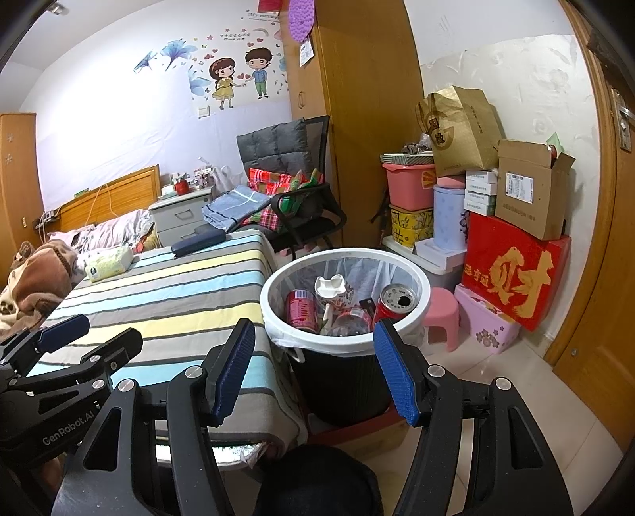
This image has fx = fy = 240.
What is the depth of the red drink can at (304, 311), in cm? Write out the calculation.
Physical size: about 4.4 cm
Edges: (286, 311), (316, 311)
Apparent size = 316 - 286 = 30 px
Depth = focal length * physical size / apparent size = 240 * 4.4 / 30 = 35.2 cm
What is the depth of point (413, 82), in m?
0.905
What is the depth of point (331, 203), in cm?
97.1
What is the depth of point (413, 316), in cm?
25.0
